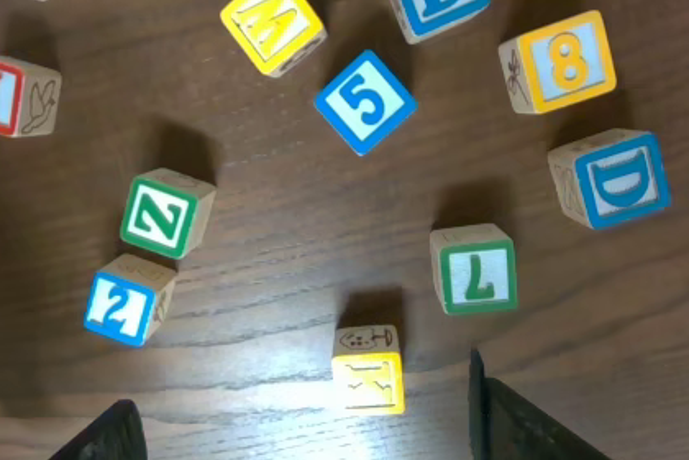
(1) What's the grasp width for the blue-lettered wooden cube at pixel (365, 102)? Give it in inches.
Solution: about 1.1 in
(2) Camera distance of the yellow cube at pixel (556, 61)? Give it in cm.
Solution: about 19.3 cm
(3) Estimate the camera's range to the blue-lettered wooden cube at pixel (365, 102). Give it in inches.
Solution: about 8.1 in
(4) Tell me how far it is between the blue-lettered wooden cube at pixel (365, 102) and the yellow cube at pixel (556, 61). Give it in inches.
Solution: about 2.8 in
